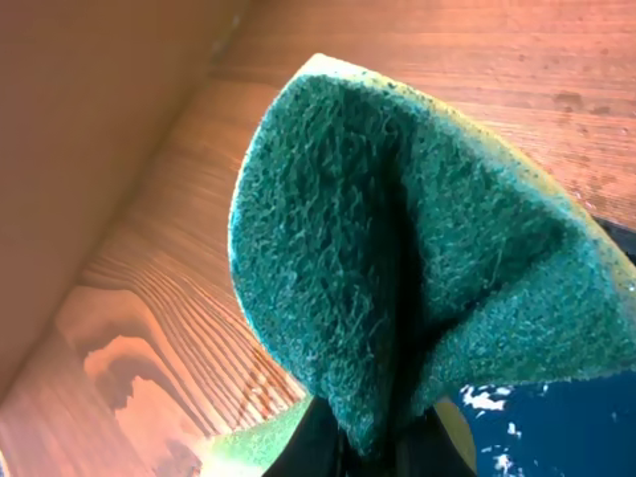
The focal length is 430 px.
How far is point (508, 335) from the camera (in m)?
0.062
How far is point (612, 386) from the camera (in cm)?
22.4
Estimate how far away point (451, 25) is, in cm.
39.2
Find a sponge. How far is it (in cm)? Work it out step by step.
Location: (433, 278)
Edge pixels: (296, 377), (534, 163)
Size in the image = √((534 - 296)² + (377 - 163)²) = 320 px
Real size ≈ 5.2 cm
Distance = focal length × real size / size in the image = 430 × 5.2 / 320 = 7.0 cm
